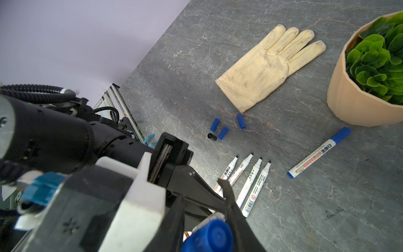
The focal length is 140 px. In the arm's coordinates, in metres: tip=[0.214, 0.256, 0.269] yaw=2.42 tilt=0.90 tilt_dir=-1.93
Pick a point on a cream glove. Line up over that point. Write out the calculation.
Cream glove: at (268, 70)
Spot straight below the gripper: (248, 184)
Error right in the picture ≈ 0.078 m
Error up in the picture ≈ 0.251 m
Picture right, in the arm's axes = (cos(yaw), sin(yaw)) = (cos(2.42), sin(2.42)) = (-0.751, 0.661)
Picture up, in the arm's axes = (-sin(yaw), cos(yaw)) = (-0.661, -0.751)
Move = error right × picture right + error up × picture up = 0.078 × (-0.751, 0.661) + 0.251 × (-0.661, -0.751) = (-0.224, -0.137) m
Goal = tip + move = (0.214, 0.256) + (-0.224, -0.137) = (-0.010, 0.119) m
Distance to move = √((-0.224)² + (-0.137)²) = 0.263 m
Lined up already (within 0.02 m)? 0.263 ≥ 0.02, so no
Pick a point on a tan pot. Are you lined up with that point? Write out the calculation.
Tan pot: at (359, 98)
Spot straight below the gripper: (248, 184)
Error right in the picture ≈ 0.170 m
Error up in the picture ≈ 0.106 m
Picture right, in the arm's axes = (cos(yaw), sin(yaw)) = (cos(2.42), sin(2.42)) = (-0.751, 0.661)
Picture up, in the arm's axes = (-sin(yaw), cos(yaw)) = (-0.661, -0.751)
Move = error right × picture right + error up × picture up = 0.170 × (-0.751, 0.661) + 0.106 × (-0.661, -0.751) = (-0.198, 0.033) m
Goal = tip + move = (0.214, 0.256) + (-0.198, 0.033) = (0.016, 0.289) m
Distance to move = √((-0.198)² + 0.033²) = 0.201 m
Lined up (within 0.02 m)? 0.201 ≥ 0.02, so no
